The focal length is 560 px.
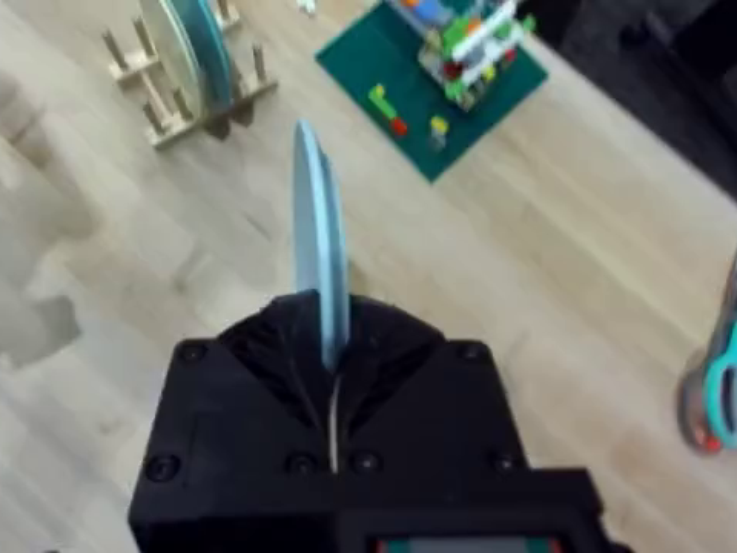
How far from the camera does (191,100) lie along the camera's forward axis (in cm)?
44.7

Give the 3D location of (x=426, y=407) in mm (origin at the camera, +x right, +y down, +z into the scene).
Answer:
(13, 30, 130)

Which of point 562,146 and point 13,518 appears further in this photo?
point 562,146

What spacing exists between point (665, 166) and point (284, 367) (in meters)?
0.523

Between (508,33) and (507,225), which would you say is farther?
(507,225)

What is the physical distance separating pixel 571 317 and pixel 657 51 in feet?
4.255

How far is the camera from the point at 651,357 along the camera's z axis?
20.64 inches

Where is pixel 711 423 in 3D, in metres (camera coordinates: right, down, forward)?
(0.286, 0.123, 0.494)

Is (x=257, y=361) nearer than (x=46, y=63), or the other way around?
(x=257, y=361)

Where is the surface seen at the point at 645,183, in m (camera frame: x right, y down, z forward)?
(0.260, -0.088, 0.547)

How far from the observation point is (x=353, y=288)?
0.496m

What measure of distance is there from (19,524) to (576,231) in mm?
538

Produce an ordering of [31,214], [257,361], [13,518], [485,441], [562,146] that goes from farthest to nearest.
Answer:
[562,146], [31,214], [13,518], [257,361], [485,441]

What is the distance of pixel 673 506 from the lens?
0.508 meters

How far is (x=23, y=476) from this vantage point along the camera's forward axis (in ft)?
1.440

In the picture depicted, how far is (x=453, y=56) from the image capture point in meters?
0.425

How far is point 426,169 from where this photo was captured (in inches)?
20.41

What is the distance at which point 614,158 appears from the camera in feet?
1.793

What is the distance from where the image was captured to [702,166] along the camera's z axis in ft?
4.996

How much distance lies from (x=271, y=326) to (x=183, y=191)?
0.365m

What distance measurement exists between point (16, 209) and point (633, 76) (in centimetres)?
154.2

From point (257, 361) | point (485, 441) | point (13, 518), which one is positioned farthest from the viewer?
point (13, 518)

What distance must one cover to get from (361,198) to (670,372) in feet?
1.041
